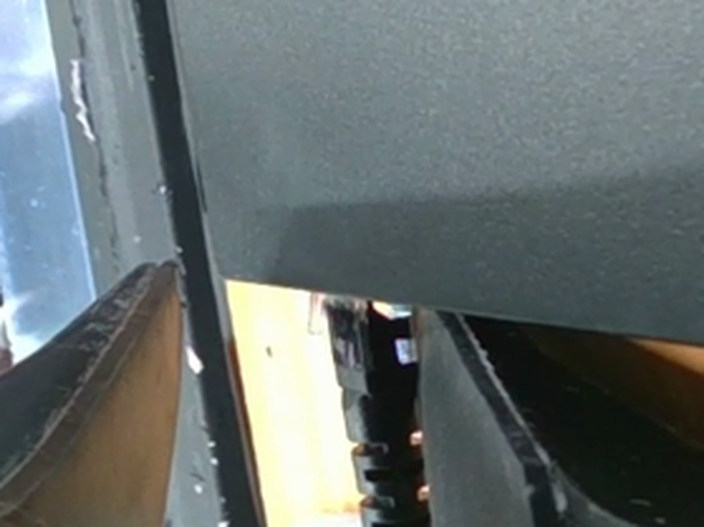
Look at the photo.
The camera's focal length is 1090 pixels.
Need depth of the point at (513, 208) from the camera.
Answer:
86mm
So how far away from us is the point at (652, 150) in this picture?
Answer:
69mm
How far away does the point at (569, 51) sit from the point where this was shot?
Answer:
75mm
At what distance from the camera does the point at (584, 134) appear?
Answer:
75mm
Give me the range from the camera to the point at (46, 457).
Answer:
84mm
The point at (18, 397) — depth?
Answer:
97mm
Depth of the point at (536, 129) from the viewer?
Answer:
81mm
